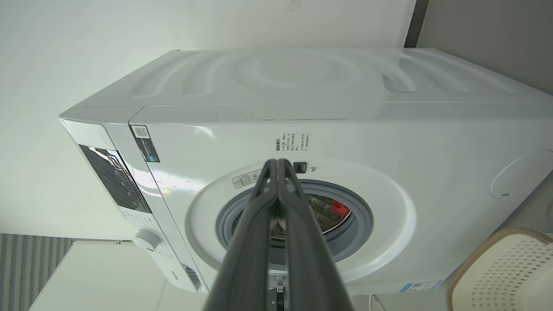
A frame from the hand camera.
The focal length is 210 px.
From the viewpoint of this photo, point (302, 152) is 0.320 metres away.
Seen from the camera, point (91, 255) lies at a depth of 1.370 metres.
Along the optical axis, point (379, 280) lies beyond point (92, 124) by 0.291 metres.
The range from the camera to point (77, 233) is 1.553 metres.
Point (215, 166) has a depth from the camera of 0.336 metres.
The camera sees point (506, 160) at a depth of 0.335 metres.
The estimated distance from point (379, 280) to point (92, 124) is 0.747 metres.
